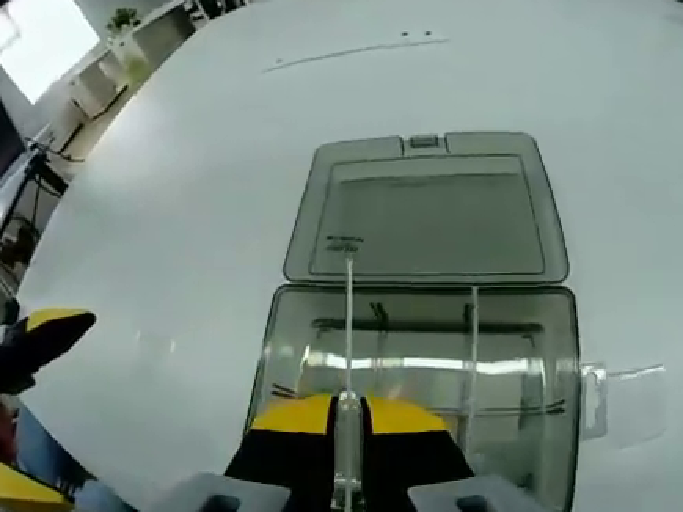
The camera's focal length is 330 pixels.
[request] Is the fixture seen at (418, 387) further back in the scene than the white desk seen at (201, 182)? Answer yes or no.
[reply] no
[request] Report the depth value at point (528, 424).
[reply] 15.1 centimetres from the camera.
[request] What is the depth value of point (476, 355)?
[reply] I'd say 18.2 centimetres.
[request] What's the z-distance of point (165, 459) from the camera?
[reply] 19.6 centimetres or so.
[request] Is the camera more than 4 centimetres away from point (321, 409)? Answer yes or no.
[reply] yes
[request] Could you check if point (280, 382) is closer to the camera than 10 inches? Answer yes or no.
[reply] yes
